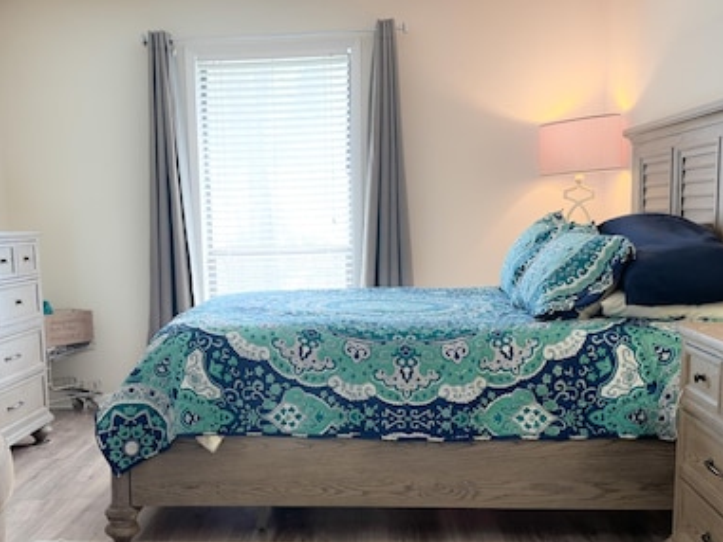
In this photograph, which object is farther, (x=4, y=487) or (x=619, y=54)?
(x=619, y=54)

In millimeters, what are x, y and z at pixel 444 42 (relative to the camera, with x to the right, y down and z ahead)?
(493, -1371, 4938)

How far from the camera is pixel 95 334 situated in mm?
5037

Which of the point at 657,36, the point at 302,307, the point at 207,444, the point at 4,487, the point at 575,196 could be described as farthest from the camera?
the point at 575,196

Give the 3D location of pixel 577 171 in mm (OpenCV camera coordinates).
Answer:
(1169, -534, 4464)

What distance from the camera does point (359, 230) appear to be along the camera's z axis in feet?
16.3

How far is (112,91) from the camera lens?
495 centimetres

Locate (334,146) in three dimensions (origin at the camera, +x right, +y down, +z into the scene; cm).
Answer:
(-17, -77, 498)

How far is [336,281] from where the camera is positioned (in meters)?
5.03

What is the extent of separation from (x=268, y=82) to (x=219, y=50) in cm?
36

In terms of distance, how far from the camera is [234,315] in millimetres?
3058

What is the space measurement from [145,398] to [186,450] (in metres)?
0.24

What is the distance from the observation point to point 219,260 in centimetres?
505

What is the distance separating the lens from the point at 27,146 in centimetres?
499

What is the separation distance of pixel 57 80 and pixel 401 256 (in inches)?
95.8

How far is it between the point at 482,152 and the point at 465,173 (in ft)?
0.52

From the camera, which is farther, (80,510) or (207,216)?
(207,216)

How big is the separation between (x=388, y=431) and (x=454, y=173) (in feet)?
8.55

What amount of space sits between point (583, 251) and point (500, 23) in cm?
246

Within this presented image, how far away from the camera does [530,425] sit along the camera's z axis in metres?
2.68

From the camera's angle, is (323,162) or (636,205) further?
(323,162)

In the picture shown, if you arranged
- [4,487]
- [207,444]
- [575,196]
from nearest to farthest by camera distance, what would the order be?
1. [4,487]
2. [207,444]
3. [575,196]

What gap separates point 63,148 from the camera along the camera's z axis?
4992mm
